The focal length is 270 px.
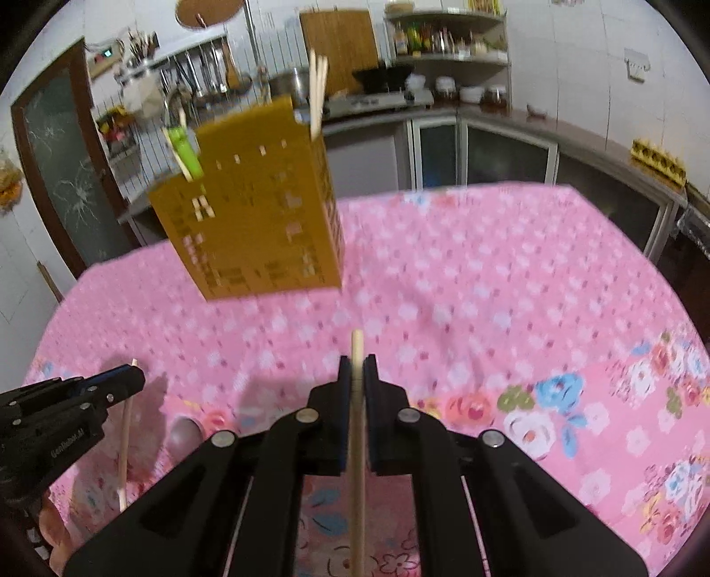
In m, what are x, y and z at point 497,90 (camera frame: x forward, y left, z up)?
(1.134, -0.845, 1.198)

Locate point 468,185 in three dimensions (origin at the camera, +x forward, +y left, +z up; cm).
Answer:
(128.0, -59.6, 55.9)

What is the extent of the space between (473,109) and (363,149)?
0.61m

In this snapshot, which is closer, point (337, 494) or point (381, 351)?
point (337, 494)

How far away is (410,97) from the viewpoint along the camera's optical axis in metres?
1.00

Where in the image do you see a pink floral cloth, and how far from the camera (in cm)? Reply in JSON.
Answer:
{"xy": [466, 284], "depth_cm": 22.3}

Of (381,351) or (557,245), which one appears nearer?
(381,351)

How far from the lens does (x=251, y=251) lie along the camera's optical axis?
0.22 meters

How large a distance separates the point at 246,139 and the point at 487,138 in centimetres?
120.0

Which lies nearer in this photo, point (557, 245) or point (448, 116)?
point (557, 245)

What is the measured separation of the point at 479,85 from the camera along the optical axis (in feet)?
4.19

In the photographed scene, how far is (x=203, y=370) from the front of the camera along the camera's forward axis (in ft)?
0.64

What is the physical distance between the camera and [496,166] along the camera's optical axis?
1.07m

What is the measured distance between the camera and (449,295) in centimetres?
21.6

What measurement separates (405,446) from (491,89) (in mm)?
1863

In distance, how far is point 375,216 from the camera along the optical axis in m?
0.33

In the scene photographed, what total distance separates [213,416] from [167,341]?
0.11m

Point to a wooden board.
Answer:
(339, 48)

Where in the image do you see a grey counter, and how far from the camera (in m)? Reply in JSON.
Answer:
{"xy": [524, 121], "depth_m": 0.810}

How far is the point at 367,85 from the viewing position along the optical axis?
41.49 inches
